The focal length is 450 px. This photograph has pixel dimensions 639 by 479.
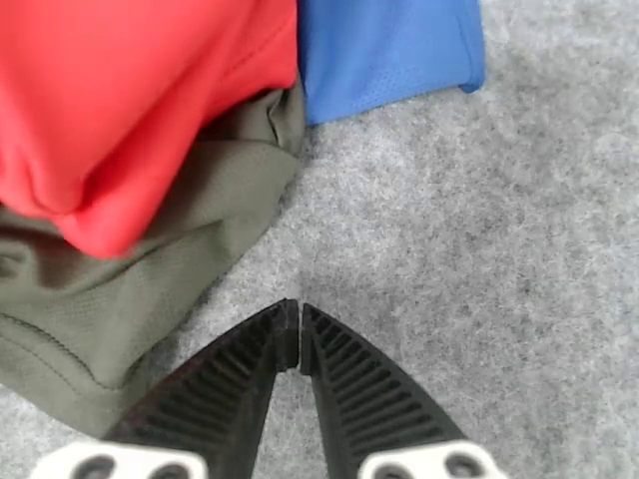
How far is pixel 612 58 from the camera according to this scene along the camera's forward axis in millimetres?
148

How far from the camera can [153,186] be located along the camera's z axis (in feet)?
0.345

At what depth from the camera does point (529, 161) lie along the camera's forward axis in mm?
144

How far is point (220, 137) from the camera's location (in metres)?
0.134

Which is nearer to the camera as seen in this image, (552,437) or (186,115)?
(186,115)

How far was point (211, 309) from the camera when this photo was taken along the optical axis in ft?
0.446

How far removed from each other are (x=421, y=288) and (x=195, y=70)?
8.8 cm

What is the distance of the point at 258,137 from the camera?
135 millimetres

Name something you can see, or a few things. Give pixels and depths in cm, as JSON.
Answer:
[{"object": "olive shirt", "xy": [151, 300], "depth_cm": 13.1}]

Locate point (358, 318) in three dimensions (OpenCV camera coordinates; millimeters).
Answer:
(9, 24, 137)

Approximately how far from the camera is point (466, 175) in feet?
0.468

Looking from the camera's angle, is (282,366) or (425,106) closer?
(282,366)

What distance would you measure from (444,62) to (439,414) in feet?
0.324

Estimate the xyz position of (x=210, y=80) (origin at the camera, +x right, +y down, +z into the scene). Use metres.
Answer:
(-0.026, -0.035, 0.100)

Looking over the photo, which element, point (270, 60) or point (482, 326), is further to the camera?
point (482, 326)

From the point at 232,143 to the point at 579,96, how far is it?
0.366ft

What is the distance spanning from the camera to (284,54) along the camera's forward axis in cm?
12.0
